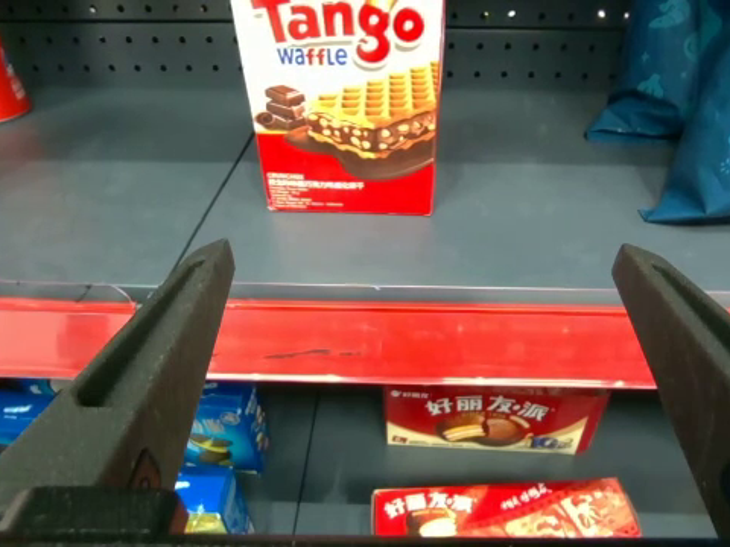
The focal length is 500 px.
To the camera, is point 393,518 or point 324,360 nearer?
point 324,360

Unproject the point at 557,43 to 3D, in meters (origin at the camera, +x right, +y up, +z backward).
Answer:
(0.188, 0.224, -0.471)

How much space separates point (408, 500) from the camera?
0.505 m

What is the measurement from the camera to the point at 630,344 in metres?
0.247

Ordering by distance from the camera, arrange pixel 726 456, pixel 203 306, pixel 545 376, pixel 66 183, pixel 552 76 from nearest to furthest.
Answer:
pixel 726 456 < pixel 203 306 < pixel 545 376 < pixel 66 183 < pixel 552 76

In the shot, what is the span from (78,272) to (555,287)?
0.851 feet

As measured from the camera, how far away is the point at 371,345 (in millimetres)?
266

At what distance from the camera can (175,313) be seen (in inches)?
3.88

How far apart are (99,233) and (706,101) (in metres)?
0.372

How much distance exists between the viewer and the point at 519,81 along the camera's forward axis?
0.490 m

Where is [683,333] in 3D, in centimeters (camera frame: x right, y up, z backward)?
(6.2, -1.2, -9.3)

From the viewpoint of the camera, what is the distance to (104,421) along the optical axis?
0.074 meters

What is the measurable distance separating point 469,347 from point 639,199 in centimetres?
15.9

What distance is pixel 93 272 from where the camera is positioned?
0.284 meters

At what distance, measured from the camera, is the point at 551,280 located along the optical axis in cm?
25.4

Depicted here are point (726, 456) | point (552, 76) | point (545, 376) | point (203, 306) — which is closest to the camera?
point (726, 456)

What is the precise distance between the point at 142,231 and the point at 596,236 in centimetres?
27.3

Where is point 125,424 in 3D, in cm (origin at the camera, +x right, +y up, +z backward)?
(-3.5, -2.2, -7.4)

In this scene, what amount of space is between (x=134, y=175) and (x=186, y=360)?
30.9 centimetres

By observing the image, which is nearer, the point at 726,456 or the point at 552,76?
the point at 726,456

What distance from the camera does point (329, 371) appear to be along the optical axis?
275mm

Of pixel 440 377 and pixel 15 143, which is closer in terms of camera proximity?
pixel 440 377

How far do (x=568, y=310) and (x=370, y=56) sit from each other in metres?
0.167
